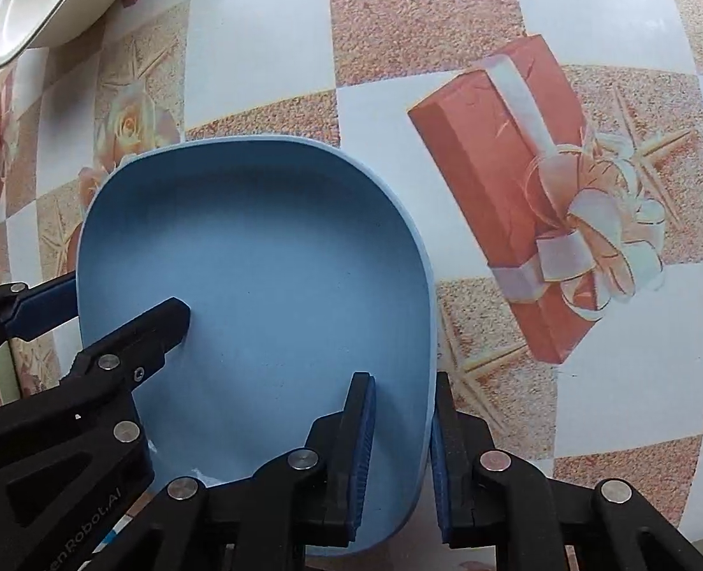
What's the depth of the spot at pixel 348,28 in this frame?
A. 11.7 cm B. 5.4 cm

A

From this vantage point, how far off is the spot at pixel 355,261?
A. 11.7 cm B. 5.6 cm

A

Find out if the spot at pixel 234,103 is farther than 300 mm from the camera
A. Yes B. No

B

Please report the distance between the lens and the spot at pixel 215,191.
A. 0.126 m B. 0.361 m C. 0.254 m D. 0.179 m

A

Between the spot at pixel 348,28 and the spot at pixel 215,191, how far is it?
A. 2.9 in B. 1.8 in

A

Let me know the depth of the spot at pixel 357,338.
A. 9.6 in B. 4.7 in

B

